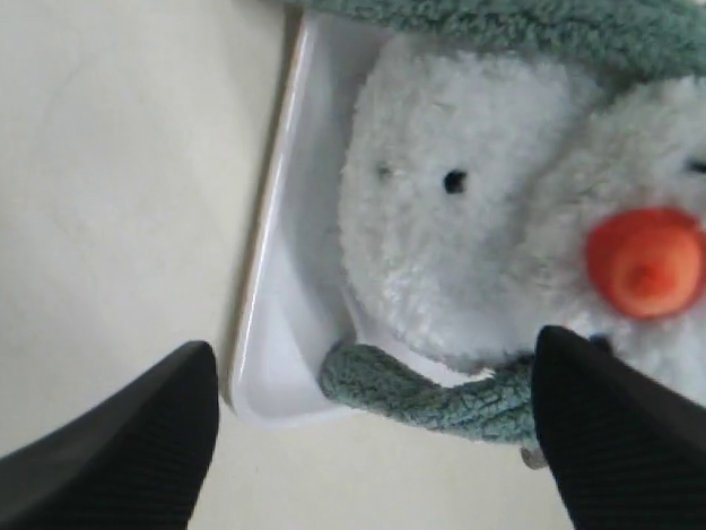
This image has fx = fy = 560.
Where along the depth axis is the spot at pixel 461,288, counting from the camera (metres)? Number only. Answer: 0.177
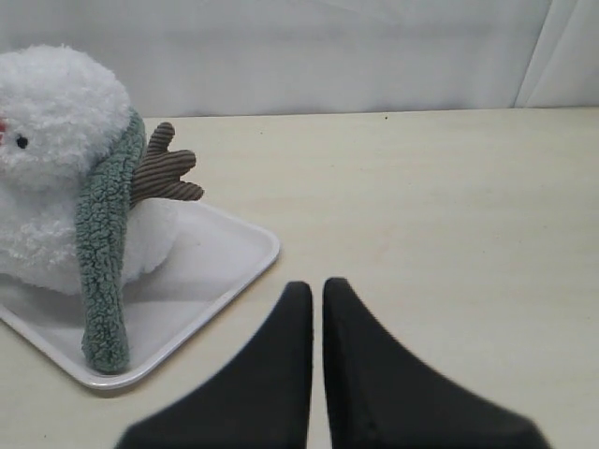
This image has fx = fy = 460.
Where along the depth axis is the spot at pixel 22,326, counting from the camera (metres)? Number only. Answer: 0.348
